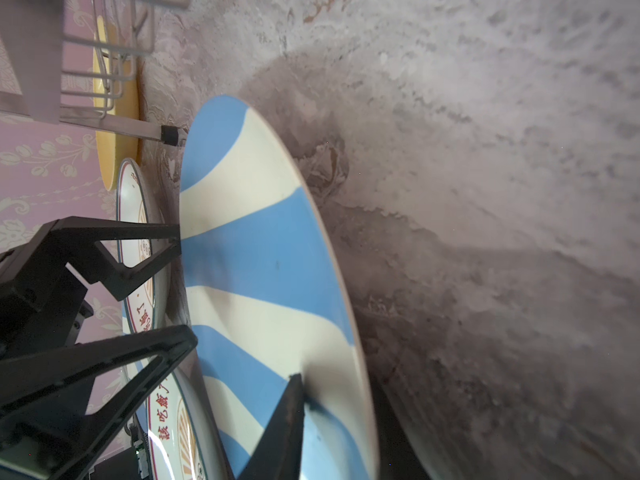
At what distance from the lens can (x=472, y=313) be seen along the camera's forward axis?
0.072 metres

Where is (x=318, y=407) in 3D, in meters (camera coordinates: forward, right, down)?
(0.095, 0.000, 0.055)

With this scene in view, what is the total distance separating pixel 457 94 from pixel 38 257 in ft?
0.752

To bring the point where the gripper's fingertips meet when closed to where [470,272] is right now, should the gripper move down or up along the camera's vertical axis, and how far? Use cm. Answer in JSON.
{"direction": "up", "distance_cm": 4.0}

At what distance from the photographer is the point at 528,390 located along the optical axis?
64 mm

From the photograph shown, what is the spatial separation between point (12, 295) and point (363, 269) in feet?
0.589

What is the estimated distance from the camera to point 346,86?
0.321 feet

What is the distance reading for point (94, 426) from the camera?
134 mm

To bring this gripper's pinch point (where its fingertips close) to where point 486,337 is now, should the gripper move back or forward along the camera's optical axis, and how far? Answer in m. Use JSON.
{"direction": "back", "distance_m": 0.025}

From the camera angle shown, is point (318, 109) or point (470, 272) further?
point (318, 109)

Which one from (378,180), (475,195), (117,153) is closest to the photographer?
(475,195)

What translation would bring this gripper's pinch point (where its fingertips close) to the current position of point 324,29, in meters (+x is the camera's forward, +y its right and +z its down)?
(0.008, -0.001, -0.126)

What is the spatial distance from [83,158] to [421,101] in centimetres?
71.0

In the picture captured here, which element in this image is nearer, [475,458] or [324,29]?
[475,458]

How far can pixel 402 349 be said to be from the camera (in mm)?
90

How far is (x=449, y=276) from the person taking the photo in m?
0.076

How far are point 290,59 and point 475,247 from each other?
108mm

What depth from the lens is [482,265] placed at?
6.9cm

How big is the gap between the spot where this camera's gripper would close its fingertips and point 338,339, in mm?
27

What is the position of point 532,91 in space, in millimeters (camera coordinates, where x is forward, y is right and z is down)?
(59, 48, -32)

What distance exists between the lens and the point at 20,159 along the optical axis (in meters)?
0.505

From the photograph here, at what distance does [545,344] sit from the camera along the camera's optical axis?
61mm

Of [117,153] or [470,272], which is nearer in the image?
[470,272]

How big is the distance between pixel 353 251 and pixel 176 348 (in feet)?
0.329

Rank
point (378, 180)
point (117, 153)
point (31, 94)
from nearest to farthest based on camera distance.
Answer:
point (378, 180)
point (31, 94)
point (117, 153)

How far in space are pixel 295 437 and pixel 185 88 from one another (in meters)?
0.244

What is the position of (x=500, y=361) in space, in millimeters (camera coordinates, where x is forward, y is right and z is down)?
(68, 47, 29)
